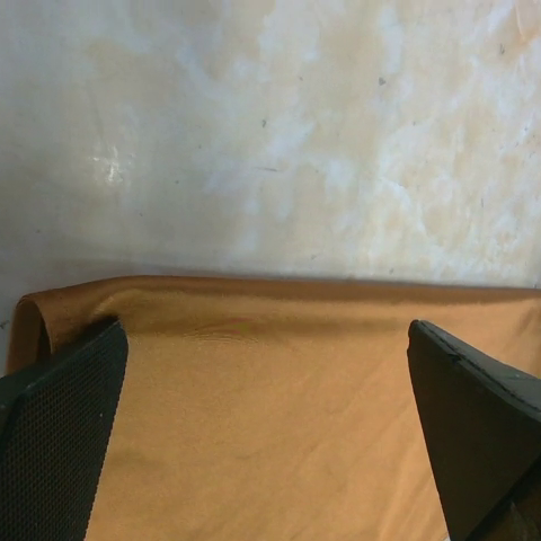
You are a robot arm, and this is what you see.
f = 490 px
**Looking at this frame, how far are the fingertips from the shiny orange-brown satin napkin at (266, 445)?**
That's about 0.098 metres.

